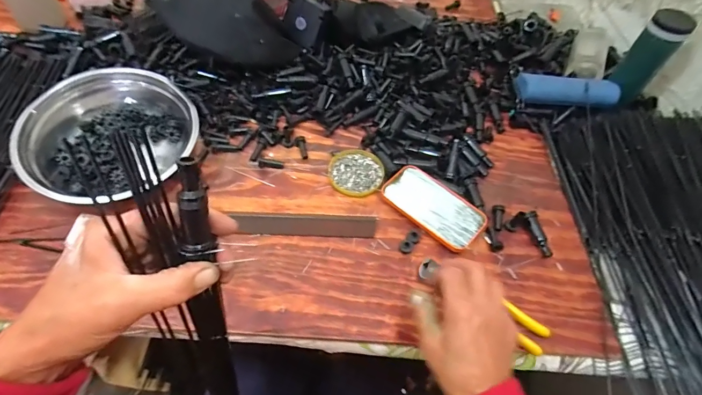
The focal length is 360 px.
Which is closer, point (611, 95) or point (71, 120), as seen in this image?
point (71, 120)

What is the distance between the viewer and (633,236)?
1.704ft

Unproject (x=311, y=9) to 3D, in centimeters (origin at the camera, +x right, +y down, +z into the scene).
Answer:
(-7.1, -33.6, 65.1)

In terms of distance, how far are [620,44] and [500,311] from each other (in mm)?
767

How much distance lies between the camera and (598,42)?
761 millimetres

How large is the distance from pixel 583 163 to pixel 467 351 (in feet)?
1.426

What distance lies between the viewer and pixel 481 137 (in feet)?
2.052

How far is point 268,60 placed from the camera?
650 millimetres

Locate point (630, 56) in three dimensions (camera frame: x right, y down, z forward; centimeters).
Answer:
(49.1, -24.8, 64.0)

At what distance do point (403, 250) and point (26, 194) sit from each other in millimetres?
527

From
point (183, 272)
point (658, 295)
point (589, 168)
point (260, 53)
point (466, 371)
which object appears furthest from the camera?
point (260, 53)

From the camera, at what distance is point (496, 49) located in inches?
29.81

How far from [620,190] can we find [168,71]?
76.8 cm

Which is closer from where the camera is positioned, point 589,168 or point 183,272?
point 183,272

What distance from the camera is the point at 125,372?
1.026 meters

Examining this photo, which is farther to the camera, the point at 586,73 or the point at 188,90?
the point at 586,73

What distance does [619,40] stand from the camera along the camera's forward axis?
0.798m

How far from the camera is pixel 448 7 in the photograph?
35.23 inches

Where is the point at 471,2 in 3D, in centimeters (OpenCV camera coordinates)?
(30.0, -48.4, 90.5)

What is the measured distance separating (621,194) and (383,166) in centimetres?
36.1

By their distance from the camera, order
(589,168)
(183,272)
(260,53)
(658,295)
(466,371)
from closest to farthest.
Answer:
(183,272) → (466,371) → (658,295) → (589,168) → (260,53)

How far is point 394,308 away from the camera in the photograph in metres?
0.452

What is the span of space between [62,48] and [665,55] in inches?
40.96
